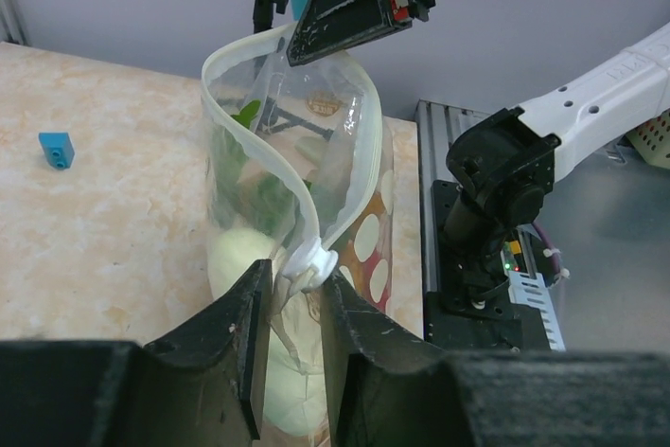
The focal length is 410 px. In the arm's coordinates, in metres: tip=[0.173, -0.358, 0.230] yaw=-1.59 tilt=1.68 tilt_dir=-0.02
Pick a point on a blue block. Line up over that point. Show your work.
Blue block: pixel (56, 143)
Spot straight below the gripper: below the picture
Gap right in the picture ~ -0.261 m
Gap up in the picture ~ 0.307 m
Picture right, in the arm's axes = (cos(yaw), sin(yaw)) = (cos(-1.59), sin(-1.59)) = (-0.019, -1.000)
Picture up, in the arm's axes = (-sin(yaw), cos(yaw)) = (1.000, -0.019)
Move = gap right * picture right + gap up * picture up = -0.261 * (-0.019, -1.000) + 0.307 * (1.000, -0.019) = (0.312, 0.255) m
Goal = tip + move = (0.173, -0.358) + (0.312, 0.255) = (0.485, -0.103) m
Length of the move = sqrt(0.312**2 + 0.255**2) = 0.403 m
Lined up before moving (within 0.02 m)? 0.403 >= 0.02, so no
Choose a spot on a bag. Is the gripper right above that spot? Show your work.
Bag: pixel (298, 136)
Spot straight below the gripper: below the picture
Gap right in the picture ~ 0.008 m
Gap up in the picture ~ 0.154 m
Picture right, in the arm's axes = (cos(yaw), sin(yaw)) = (cos(-1.59), sin(-1.59)) = (-0.019, -1.000)
Picture up, in the arm's axes = (-sin(yaw), cos(yaw)) = (1.000, -0.019)
Move = gap right * picture right + gap up * picture up = 0.008 * (-0.019, -1.000) + 0.154 * (1.000, -0.019) = (0.154, -0.011) m
Goal = tip + move = (0.173, -0.358) + (0.154, -0.011) = (0.327, -0.369) m
Length of the move = sqrt(0.154**2 + (-0.011)**2) = 0.154 m
Lined up (within 0.02 m)? 0.154 >= 0.02, so no
